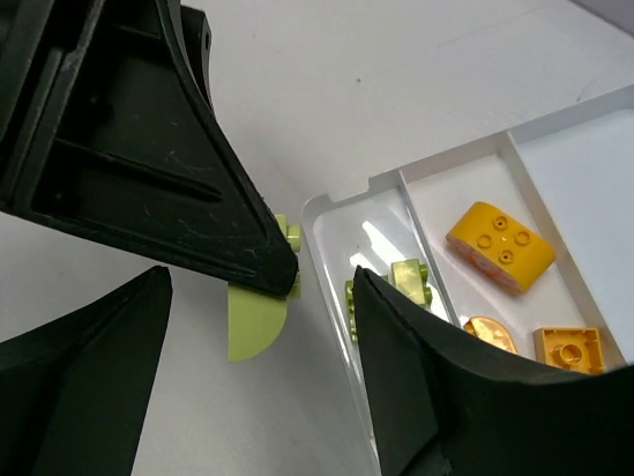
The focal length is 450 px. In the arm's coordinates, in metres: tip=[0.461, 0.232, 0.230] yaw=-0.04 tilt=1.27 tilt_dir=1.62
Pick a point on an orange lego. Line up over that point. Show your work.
Orange lego: pixel (513, 254)
Going straight down, the gripper lands at: (261, 277)
Gap right in the picture ≈ 0.115 m
Gap up in the picture ≈ 0.049 m
Picture right, in the arm's axes = (cos(yaw), sin(yaw)) = (cos(-0.04), sin(-0.04)) = (0.999, -0.040)
Picture up, in the arm's axes = (-sin(yaw), cos(yaw)) = (0.040, 0.999)
Move = gap right * picture right + gap up * picture up = 0.115 * (0.999, -0.040) + 0.049 * (0.040, 0.999) = (0.117, 0.044) m
New position = tip + move = (0.461, 0.232) + (0.117, 0.044) = (0.578, 0.276) m
Distance to move = sqrt(0.117^2 + 0.044^2) = 0.125 m
Lined up to begin with (within 0.02 m)? 0.125 >= 0.02, so no
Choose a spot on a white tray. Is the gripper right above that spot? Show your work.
White tray: pixel (569, 171)
Going straight down, the gripper lands at: (261, 277)
Gap right in the picture ≈ 0.172 m
Gap up in the picture ≈ 0.120 m
Picture right, in the arm's axes = (cos(yaw), sin(yaw)) = (cos(-0.04), sin(-0.04)) = (0.999, -0.040)
Picture up, in the arm's axes = (-sin(yaw), cos(yaw)) = (0.040, 0.999)
Move = gap right * picture right + gap up * picture up = 0.172 * (0.999, -0.040) + 0.120 * (0.040, 0.999) = (0.177, 0.113) m
New position = tip + move = (0.461, 0.232) + (0.177, 0.113) = (0.638, 0.345) m
Distance to move = sqrt(0.177^2 + 0.113^2) = 0.210 m
Lined up (within 0.02 m)? 0.210 >= 0.02, so no
